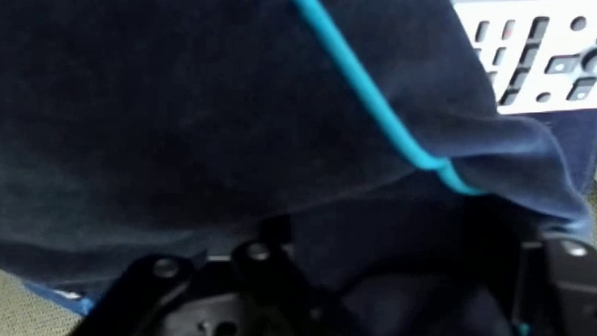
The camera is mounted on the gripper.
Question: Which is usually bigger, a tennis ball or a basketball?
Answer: A basketball is usually bigger than a tennis ball.

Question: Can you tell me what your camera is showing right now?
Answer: I see a close-up of dark navy fabric with a turquoise line across it, with a white object at the top right and dark gripper parts along the bottom.

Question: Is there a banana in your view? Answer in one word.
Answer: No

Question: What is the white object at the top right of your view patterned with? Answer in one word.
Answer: Holes

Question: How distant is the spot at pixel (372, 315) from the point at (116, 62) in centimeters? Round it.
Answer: Just about 9 cm.

